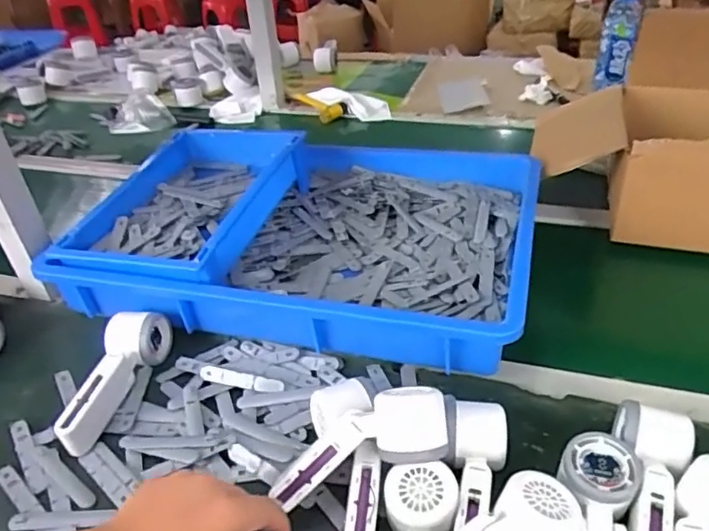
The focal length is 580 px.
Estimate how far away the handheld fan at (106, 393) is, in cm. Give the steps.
Edges: (162, 314), (58, 440)
Physical size ≈ 17.4 cm
Size in the image = sqrt((162 - 58)^2 + (440 - 314)^2) = 163 px
Distance from the camera = focal length * physical size / size in the image = 580 * 17.4 / 163 = 61.9 cm
